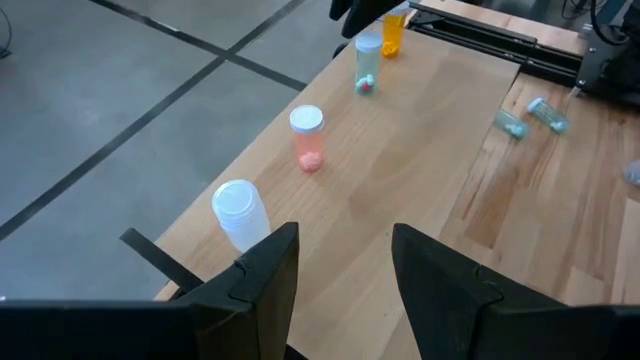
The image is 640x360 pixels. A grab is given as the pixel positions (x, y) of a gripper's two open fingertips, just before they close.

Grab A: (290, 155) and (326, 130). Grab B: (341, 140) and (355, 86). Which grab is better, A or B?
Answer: A

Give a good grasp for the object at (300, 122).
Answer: [[281, 144], [336, 139]]

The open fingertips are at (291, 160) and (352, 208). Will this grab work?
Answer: No

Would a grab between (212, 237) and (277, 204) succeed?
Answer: Yes

